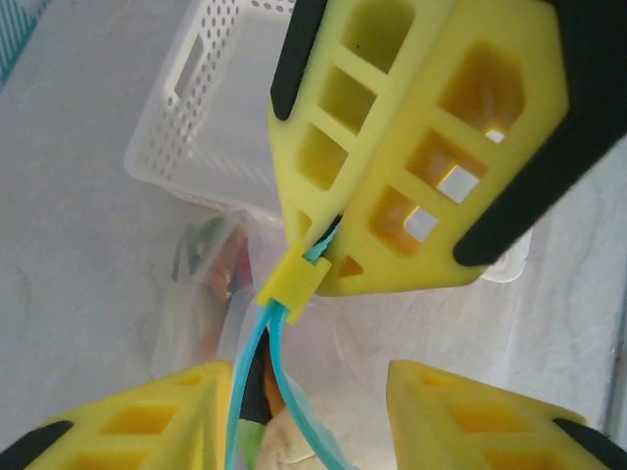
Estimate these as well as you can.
Tell me which of the surface at (197, 449) and the surface at (21, 367) is more distant from the lens. Tell me briefly.

That would be the surface at (21, 367).

Please report the distance between the lens and the surface at (401, 438). A rough figure will do. Tell me briefly.

The camera is 8cm from the surface at (401, 438).

Tell me how far into the scene the surface at (379, 365) sits, measured from the camera. A rough figure will do. Tell me briefly.

About 36cm.

what is distance of the surface at (382, 439) to the camera
A rough figure will do. Tell me briefly.

The camera is 35cm from the surface at (382, 439).

How much distance separates the camera from the surface at (146, 117)? A rough figure will do. Tell me briefly.

Maybe 34cm.

